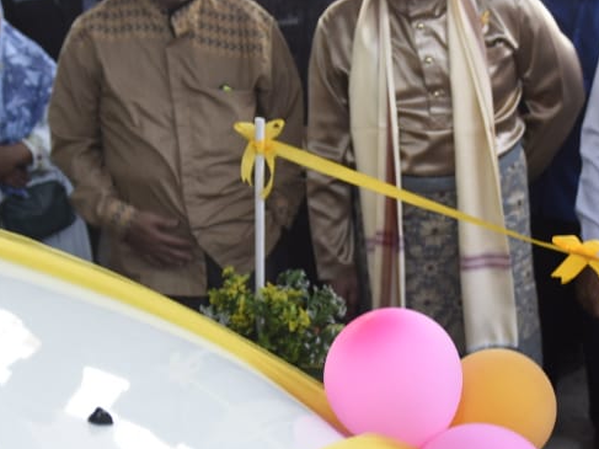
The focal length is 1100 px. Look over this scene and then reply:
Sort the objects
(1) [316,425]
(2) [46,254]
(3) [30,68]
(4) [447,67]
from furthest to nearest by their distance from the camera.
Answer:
(3) [30,68] → (4) [447,67] → (2) [46,254] → (1) [316,425]

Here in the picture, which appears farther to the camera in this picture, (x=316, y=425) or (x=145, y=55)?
(x=145, y=55)

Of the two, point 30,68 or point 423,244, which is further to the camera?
point 30,68

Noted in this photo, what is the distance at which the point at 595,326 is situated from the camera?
377 cm

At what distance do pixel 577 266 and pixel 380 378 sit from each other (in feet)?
1.27

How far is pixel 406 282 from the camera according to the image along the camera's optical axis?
326cm

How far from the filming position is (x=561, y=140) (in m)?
3.45

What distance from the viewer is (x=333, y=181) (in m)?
3.27

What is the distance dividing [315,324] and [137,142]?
4.19ft

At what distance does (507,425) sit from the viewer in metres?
2.00

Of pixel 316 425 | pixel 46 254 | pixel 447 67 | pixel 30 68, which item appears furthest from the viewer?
pixel 30 68

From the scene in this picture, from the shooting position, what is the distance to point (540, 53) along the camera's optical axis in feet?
10.8

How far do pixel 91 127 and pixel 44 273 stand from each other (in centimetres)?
144

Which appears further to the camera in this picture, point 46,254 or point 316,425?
point 46,254

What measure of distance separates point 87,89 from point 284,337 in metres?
1.46

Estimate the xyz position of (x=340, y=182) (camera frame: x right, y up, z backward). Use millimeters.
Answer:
(122, 123, -3277)

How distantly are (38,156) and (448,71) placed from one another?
176cm

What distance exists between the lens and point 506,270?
10.4 ft

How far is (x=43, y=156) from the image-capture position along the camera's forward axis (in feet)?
13.8

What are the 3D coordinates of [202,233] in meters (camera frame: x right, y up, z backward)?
(-0.29, -0.03, -3.33)

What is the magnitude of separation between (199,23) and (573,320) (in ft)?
7.52

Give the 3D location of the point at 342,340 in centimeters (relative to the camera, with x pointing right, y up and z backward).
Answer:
(7, -20, -185)

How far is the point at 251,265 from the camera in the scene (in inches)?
134
